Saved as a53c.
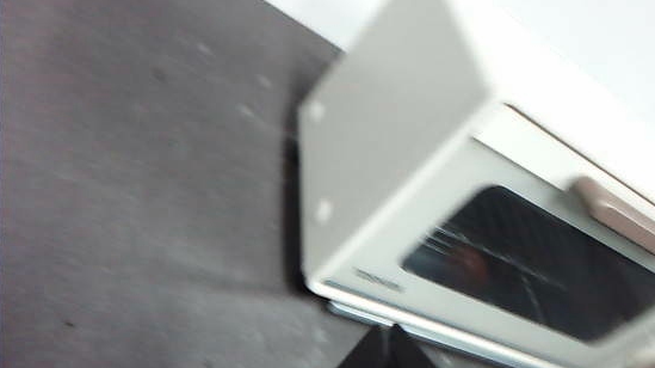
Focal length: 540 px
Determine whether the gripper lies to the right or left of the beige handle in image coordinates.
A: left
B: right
A
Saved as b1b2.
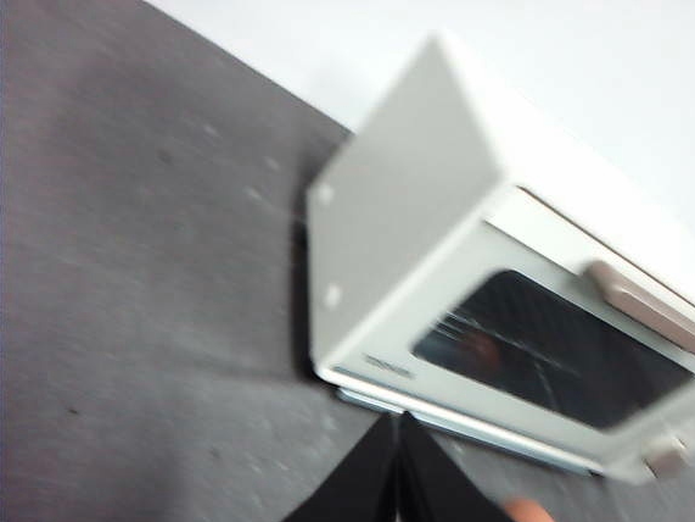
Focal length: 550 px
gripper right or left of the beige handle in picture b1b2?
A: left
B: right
A
